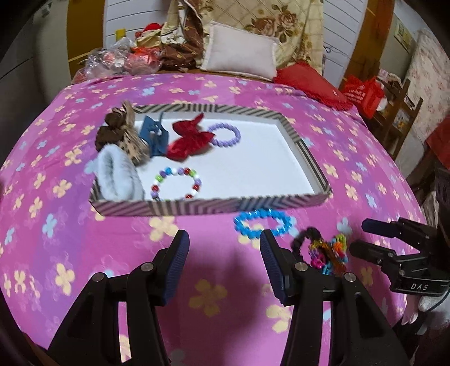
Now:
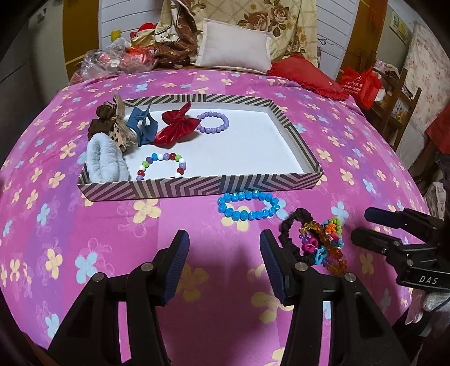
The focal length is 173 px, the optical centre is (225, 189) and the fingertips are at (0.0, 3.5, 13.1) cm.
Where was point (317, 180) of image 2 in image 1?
[325, 198]
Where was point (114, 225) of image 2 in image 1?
[130, 243]
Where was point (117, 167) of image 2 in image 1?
[132, 183]
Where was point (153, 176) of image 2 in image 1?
[170, 193]
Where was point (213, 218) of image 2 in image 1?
[230, 236]
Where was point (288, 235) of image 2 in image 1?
[299, 252]
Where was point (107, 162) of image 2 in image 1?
[121, 178]
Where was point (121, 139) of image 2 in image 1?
[134, 151]
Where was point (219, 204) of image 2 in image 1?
[235, 222]
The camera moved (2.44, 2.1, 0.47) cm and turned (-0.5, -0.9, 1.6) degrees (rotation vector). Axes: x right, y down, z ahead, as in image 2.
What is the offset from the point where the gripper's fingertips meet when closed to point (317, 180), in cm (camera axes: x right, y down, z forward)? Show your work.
In image 1: (325, 198)
Lens distortion: too large to triangulate
Depth ~ 22.8 cm
Right of the camera ~ 13.4 cm
Down from the camera ~ -1.3 cm
From the fingertips = (right, down, depth) - fingertips = (13.4, -1.3, 22.8) - (0.0, 3.5, 13.1) = (13.4, -4.8, 9.7) cm
Between the fingers? no
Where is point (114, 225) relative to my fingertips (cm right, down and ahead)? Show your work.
In image 1: (130, 243)
Lens distortion: too large to triangulate
Depth ~ 17.3 cm
Right of the camera ~ -13.2 cm
Down from the camera ~ 4.4 cm
From the fingertips = (right, down, depth) - fingertips = (-13.2, 4.4, 17.3) - (0.0, 3.5, 13.1) = (-13.2, 0.9, 4.2) cm
Between the fingers? no
